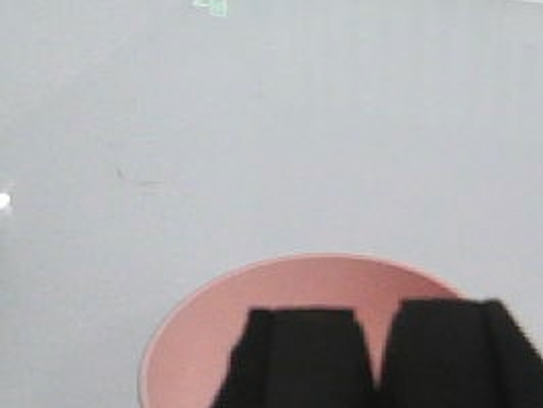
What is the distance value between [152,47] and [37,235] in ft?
0.86

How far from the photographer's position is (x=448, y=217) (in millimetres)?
573

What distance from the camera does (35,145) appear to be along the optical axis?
0.66 meters

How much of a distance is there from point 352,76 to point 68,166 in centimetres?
22.4

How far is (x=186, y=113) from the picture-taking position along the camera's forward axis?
2.268 ft

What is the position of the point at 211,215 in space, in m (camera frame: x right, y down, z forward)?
(-0.034, 0.006, 0.580)

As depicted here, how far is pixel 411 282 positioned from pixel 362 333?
0.33 meters

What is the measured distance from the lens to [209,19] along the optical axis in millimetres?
837

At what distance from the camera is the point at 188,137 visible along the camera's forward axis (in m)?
0.66

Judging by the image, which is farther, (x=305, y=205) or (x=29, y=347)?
(x=305, y=205)

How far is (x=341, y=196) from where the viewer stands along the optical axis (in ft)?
1.95

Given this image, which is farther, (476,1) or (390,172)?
(476,1)

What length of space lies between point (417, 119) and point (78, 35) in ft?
0.97

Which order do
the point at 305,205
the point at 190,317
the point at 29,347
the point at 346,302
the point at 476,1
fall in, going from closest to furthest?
the point at 190,317, the point at 346,302, the point at 29,347, the point at 305,205, the point at 476,1

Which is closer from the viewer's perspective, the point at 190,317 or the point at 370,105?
the point at 190,317

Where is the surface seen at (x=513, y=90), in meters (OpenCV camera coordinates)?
(0.174, -0.081, 0.710)

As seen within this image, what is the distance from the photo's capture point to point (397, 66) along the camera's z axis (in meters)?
0.75

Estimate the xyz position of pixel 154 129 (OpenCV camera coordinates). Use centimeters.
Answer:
(-7.7, -5.0, 67.2)

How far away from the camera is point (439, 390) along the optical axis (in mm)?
99

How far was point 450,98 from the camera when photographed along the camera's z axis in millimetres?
702

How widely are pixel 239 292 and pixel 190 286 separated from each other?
100 millimetres

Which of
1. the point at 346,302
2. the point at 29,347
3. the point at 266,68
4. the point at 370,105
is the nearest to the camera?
the point at 346,302

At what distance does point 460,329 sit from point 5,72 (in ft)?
2.26
